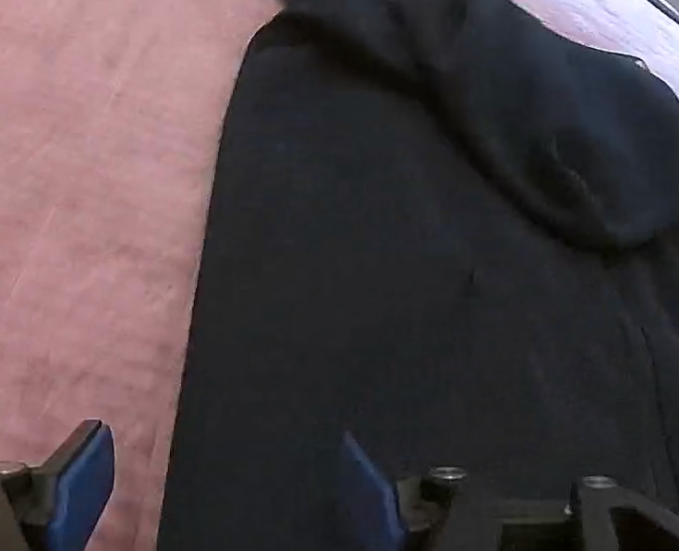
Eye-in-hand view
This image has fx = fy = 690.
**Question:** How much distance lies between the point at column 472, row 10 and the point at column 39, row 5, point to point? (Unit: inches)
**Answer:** 12.1 inches

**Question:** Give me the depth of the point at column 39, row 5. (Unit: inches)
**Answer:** 14.9 inches

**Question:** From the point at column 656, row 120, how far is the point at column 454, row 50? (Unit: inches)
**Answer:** 7.6 inches

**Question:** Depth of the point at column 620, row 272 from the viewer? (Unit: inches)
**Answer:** 17.7 inches

